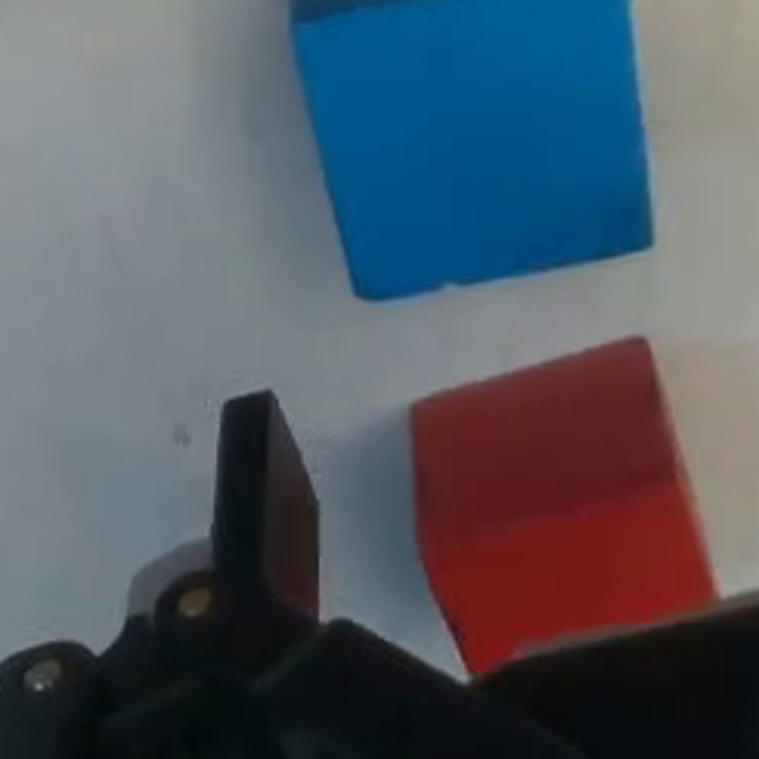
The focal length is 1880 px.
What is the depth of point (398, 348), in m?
0.370
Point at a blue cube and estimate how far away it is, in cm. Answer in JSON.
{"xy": [463, 1], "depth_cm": 27.3}
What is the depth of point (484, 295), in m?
0.362
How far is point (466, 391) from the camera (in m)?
0.373
